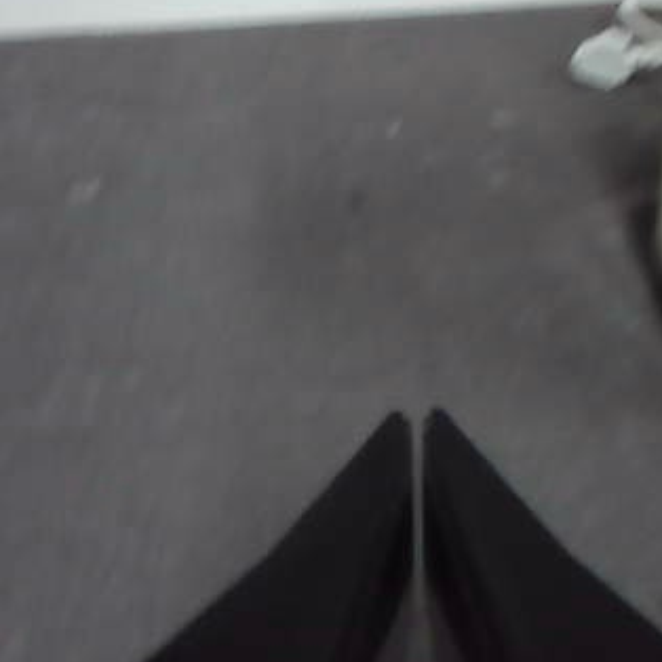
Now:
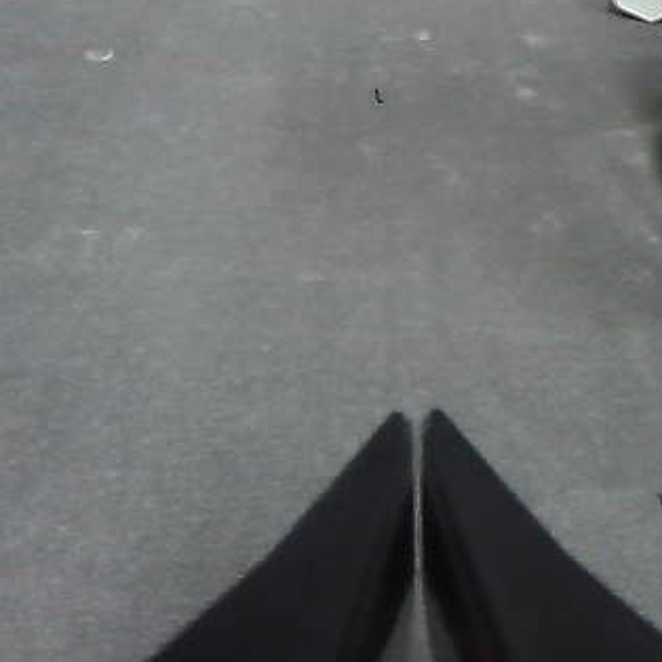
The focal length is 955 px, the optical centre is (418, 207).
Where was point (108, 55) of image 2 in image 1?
[92, 189]
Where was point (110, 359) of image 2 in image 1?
[123, 515]
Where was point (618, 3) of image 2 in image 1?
[576, 76]
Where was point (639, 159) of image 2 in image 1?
[614, 236]
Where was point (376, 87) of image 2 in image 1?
[352, 190]
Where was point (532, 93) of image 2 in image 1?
[504, 178]
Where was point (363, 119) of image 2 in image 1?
[344, 226]
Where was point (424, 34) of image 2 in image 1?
[394, 127]
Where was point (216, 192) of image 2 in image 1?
[209, 323]
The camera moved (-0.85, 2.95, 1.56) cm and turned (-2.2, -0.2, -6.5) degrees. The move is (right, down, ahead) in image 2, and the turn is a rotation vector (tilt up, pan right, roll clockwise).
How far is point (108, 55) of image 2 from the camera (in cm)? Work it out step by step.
Match in image 1: (92, 189)
Lens distortion: small
Without the rotation = (92, 189) rotated by (2.2, 0.2, 6.5) degrees = (101, 116)
Disparity in y = 116 − 55 = 61 px
Pixels from centre = 116 − 207 = -91 px
Depth = (focal length × move down − pixels from centre × move ahead) / disparity = (955 × 2.95 − (-91) × 1.56) / 61 = (2817.25 − (-141.96)) / 61 = 2959.21 / 61 = 48.5 cm
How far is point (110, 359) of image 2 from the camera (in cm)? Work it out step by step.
Match in image 1: (123, 515)
Lens distortion: small
Without the rotation = (123, 515) rotated by (2.2, 0.2, 6.5) degrees = (99, 440)
Disparity in y = 440 − 359 = 81 px
Pixels from centre = 440 − 207 = 233 px
Depth = (focal length × move down − pixels from centre × move ahead) / disparity = (955 × 2.95 − 233 × 1.56) / 81 = (2817.25 − 363.48) / 81 = 2453.77 / 81 = 30.3 cm
